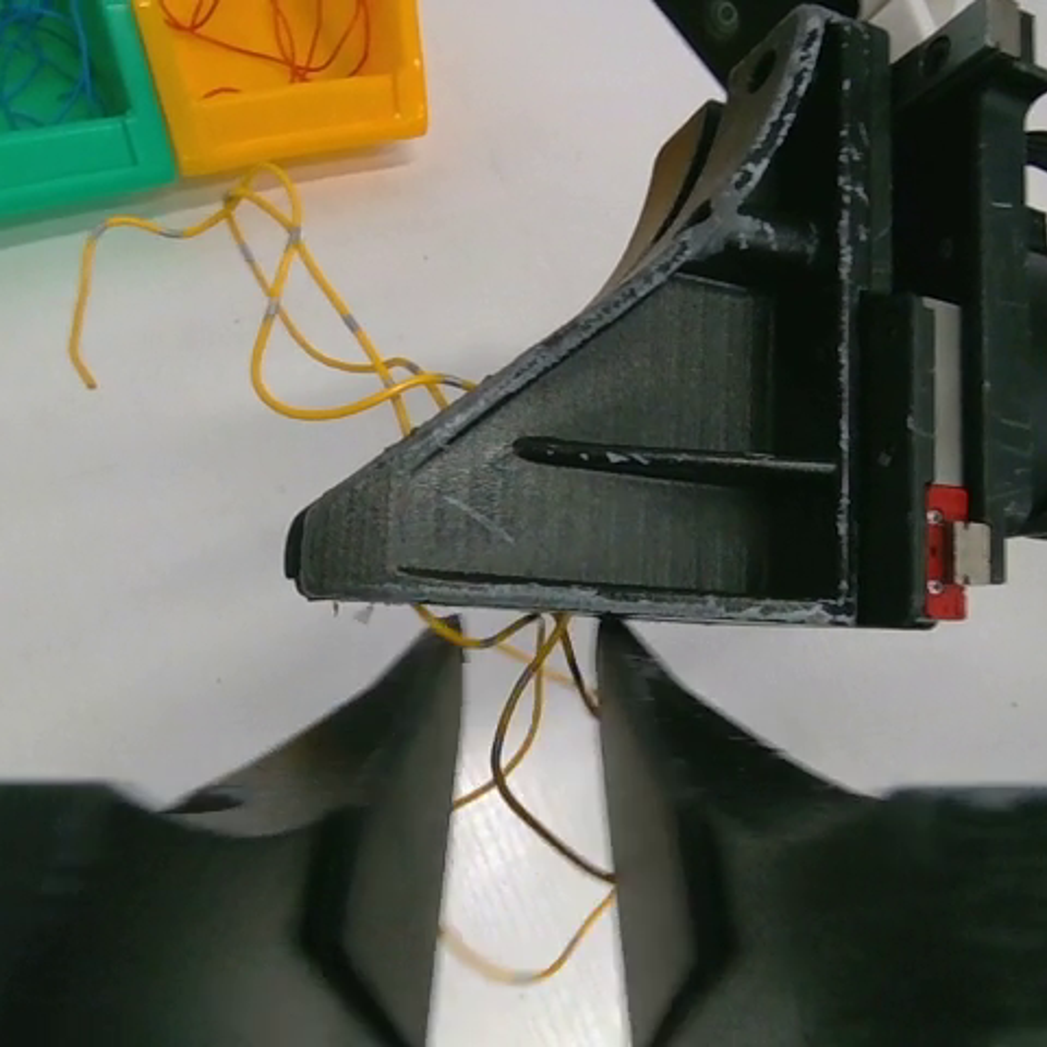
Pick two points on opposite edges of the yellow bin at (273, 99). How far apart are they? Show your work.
Real size ≈ 11.8 cm
Edge pixels: (158, 87), (424, 87)
Apparent size = 424 − 158 = 266 px
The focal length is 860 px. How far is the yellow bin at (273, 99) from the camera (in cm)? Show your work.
Distance from the camera = focal length × real size / apparent size = 860 × 11.8 / 266 = 38.2 cm
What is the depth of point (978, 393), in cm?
12.8
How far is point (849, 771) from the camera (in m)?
0.39
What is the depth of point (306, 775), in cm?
8.1
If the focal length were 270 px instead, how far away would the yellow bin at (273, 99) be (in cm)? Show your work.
Distance from the camera = focal length × real size / apparent size = 270 × 11.8 / 266 = 12.0 cm
